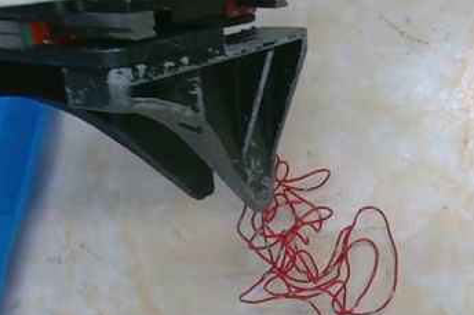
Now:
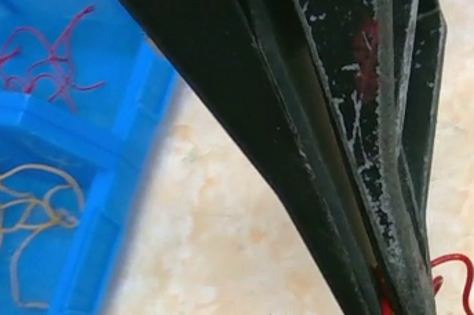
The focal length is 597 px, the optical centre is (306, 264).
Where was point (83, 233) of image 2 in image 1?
out of view
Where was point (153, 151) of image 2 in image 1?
hidden
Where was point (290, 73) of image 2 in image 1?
moved
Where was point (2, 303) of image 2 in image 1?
out of view
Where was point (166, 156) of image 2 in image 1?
hidden
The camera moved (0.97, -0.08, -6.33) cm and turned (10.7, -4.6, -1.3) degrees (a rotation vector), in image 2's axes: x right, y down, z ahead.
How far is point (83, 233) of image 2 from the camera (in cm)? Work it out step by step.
Match in image 1: out of view, so can't triangulate
Depth ≈ 40.4 cm
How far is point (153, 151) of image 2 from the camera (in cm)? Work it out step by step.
Match in image 1: hidden, so can't triangulate
Depth ≈ 47.0 cm
